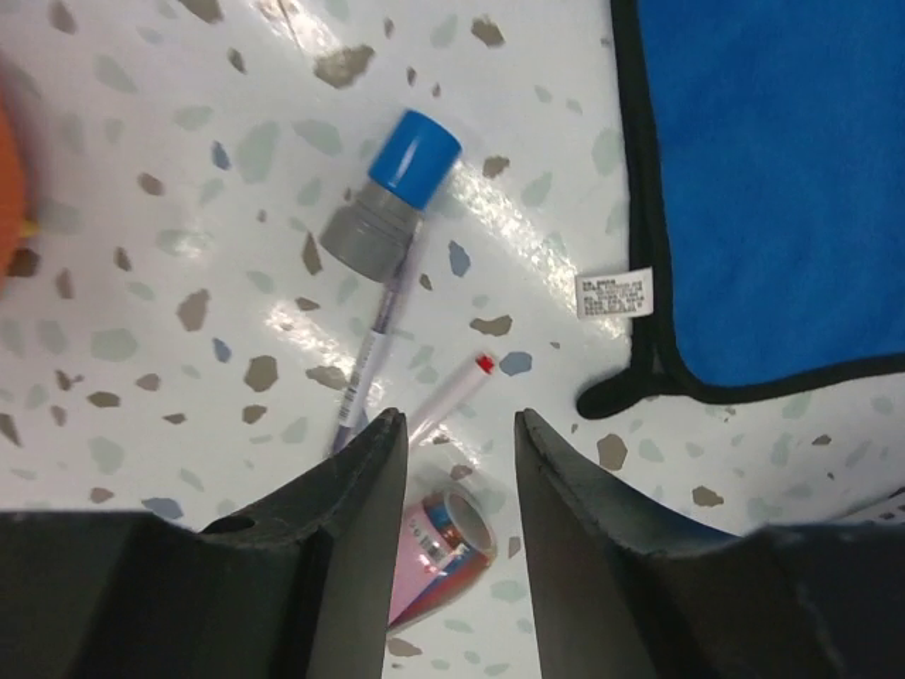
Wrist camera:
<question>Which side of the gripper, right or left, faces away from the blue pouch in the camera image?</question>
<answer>left</answer>
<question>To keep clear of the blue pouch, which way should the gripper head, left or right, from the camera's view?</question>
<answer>left</answer>
